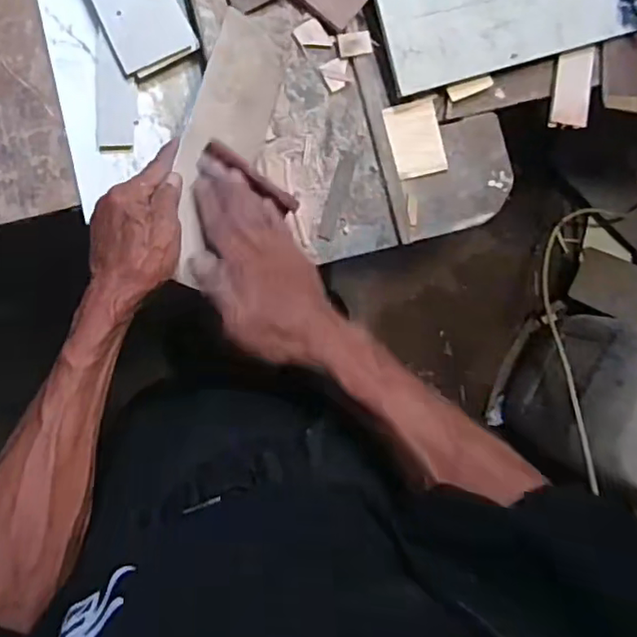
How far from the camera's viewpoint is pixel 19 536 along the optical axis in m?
0.372

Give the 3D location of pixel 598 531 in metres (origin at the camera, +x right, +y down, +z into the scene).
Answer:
(0.173, 0.126, 0.434)

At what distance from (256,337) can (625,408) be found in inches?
34.70

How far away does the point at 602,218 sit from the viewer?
1.402 m

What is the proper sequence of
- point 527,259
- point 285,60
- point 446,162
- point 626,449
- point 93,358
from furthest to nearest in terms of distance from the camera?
point 527,259, point 626,449, point 446,162, point 285,60, point 93,358

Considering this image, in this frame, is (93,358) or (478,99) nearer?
(93,358)

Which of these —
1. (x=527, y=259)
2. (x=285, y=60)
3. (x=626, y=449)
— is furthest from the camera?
(x=527, y=259)

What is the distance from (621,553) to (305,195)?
349 millimetres

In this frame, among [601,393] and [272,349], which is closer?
[272,349]

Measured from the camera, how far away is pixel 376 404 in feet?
1.411

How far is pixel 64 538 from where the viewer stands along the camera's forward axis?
1.264 ft

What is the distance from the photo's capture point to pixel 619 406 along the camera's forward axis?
1.127 m

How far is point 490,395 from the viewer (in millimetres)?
1432

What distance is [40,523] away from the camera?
378 mm

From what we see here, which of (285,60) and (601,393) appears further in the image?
(601,393)

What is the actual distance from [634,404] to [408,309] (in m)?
0.477

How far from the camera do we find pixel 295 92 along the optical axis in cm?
54.7

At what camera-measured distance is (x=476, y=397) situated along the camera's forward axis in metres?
1.434

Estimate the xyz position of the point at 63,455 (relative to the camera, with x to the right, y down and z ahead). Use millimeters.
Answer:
(-164, 84, 392)

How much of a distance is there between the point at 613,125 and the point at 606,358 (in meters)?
0.567

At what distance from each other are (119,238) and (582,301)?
1.221 meters

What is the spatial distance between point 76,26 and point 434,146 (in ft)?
1.217

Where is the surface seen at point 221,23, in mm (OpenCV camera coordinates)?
(-89, -270, 494)
